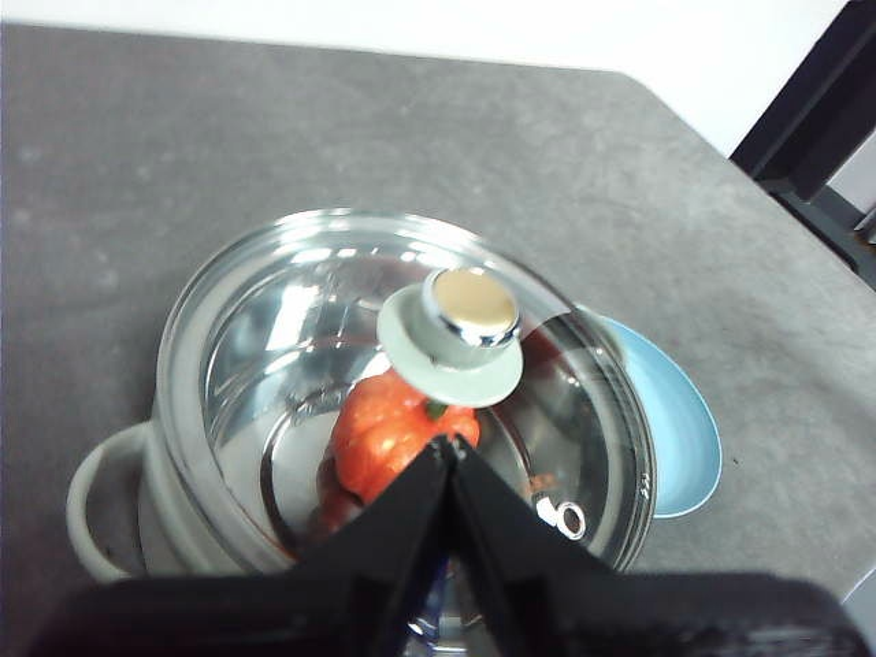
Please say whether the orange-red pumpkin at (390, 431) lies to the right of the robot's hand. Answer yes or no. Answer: No
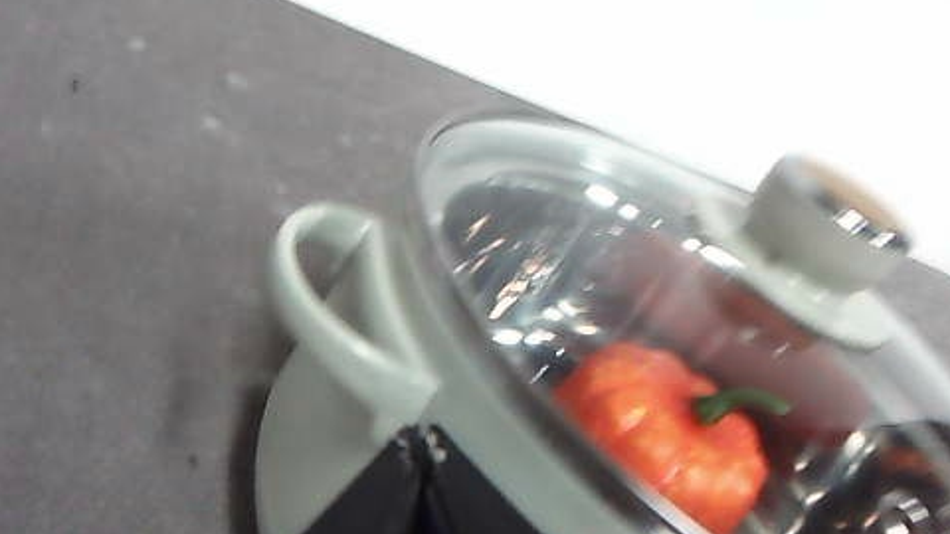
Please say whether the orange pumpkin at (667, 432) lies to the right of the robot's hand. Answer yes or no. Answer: Yes
